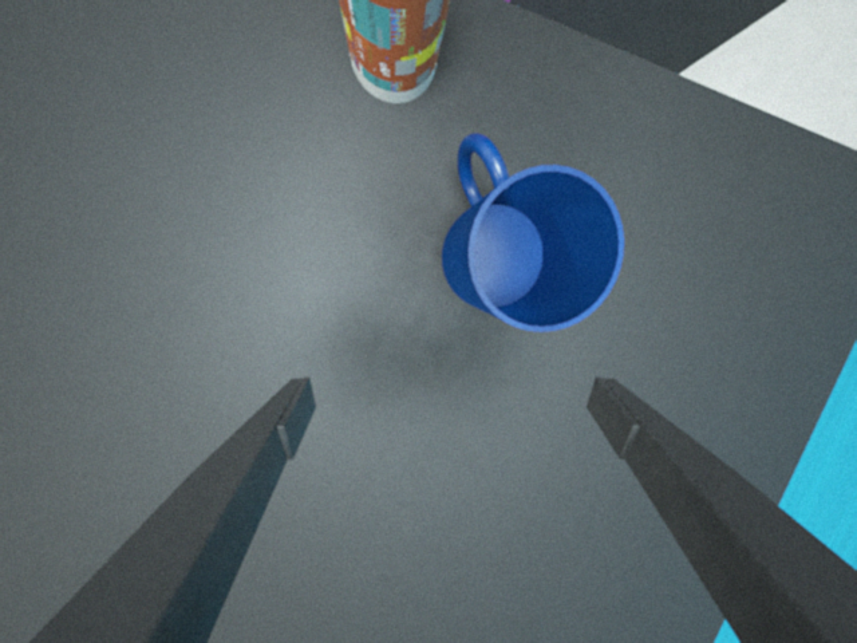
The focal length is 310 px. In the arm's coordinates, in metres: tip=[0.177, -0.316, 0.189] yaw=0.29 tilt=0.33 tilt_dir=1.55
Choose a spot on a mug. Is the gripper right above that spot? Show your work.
Mug: at (532, 243)
Spot straight below the gripper: (419, 322)
Offset right in the image ≈ 0.095 m
Offset up in the image ≈ 0.068 m
Image right, in the arm's axes = (cos(yaw), sin(yaw)) = (cos(0.29), sin(0.29)) = (0.958, 0.286)
Image up, in the arm's axes = (-sin(yaw), cos(yaw)) = (-0.286, 0.958)
Move = offset right × image right + offset up × image up = 0.095 × (0.958, 0.286) + 0.068 × (-0.286, 0.958) = (0.072, 0.092) m
Goal = tip + move = (0.177, -0.316) + (0.072, 0.092) = (0.249, -0.224) m
Distance to move = √(0.072² + 0.092²) = 0.117 m
Lined up (within 0.02 m)? 0.117 ≥ 0.02, so no
